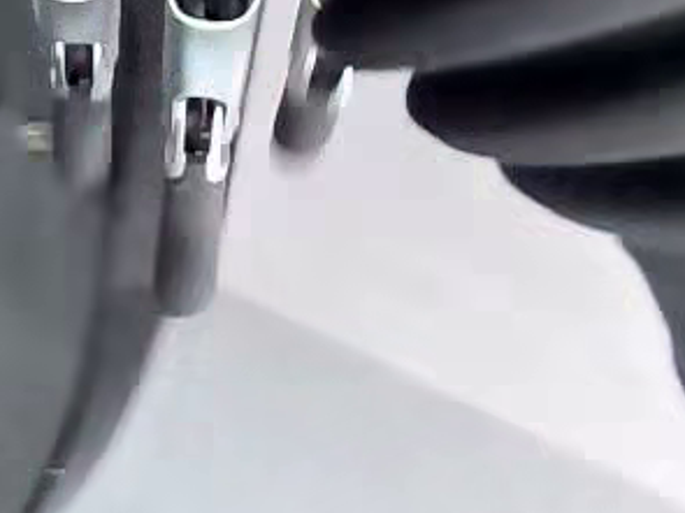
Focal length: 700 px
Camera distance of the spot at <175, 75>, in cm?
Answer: 13.2 cm.
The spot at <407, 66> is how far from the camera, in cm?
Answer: 7.1 cm.
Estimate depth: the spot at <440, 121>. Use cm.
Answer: 7.3 cm.
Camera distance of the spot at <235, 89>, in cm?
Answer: 13.2 cm.
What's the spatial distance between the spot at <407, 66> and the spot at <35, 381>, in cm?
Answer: 19.0 cm.
